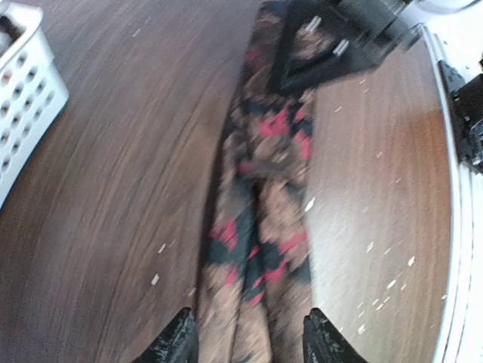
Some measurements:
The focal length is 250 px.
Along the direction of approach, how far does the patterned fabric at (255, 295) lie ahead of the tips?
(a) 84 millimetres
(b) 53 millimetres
b
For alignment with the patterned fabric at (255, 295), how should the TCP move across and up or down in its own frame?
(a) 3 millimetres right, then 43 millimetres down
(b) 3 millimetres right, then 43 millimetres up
a
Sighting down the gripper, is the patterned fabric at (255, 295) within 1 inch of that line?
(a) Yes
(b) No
b
